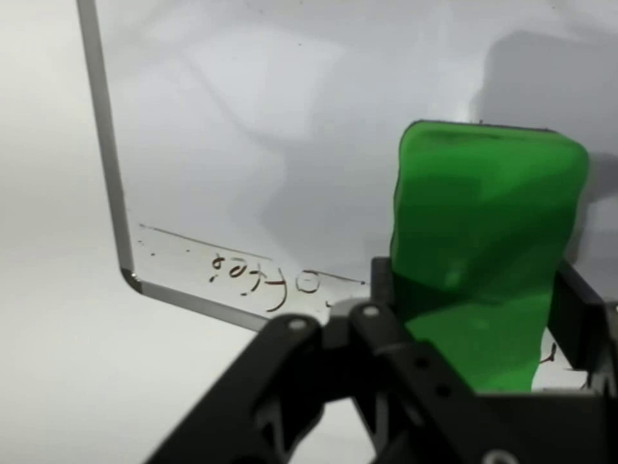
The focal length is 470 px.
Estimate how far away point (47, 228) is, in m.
0.37
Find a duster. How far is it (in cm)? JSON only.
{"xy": [488, 193], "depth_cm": 14.2}
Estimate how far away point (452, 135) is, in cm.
13.8
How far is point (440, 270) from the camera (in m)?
0.15
